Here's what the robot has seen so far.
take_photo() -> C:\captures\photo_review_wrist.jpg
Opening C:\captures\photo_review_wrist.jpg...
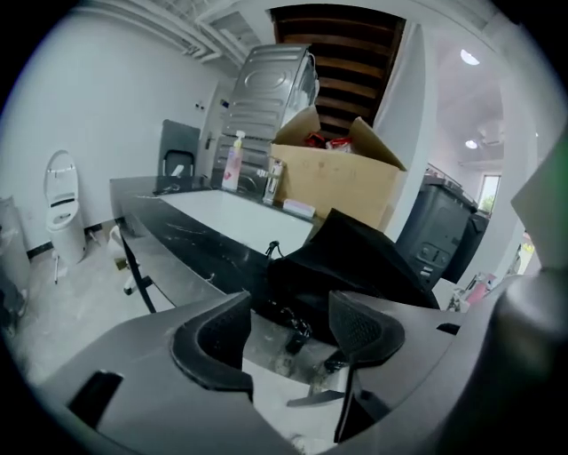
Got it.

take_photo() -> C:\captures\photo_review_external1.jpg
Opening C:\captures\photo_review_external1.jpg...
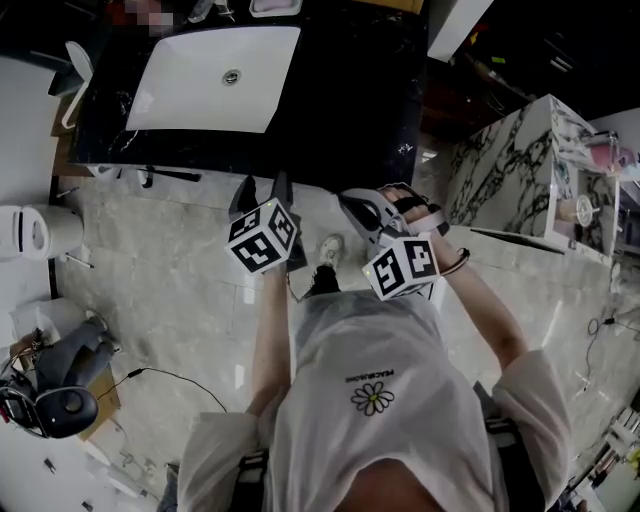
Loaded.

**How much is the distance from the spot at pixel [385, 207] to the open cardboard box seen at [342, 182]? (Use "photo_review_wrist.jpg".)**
19.5cm

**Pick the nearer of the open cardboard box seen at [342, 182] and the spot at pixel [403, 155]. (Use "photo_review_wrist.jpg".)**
the open cardboard box seen at [342, 182]

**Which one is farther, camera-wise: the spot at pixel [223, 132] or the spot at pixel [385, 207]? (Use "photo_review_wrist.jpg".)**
the spot at pixel [223, 132]

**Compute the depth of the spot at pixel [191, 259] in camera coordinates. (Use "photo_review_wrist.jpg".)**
13.8cm

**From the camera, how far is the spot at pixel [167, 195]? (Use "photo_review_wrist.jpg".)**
31.0cm

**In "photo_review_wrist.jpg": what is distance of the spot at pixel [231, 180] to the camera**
54.9cm

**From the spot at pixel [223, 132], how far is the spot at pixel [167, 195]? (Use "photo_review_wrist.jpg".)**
79.4cm

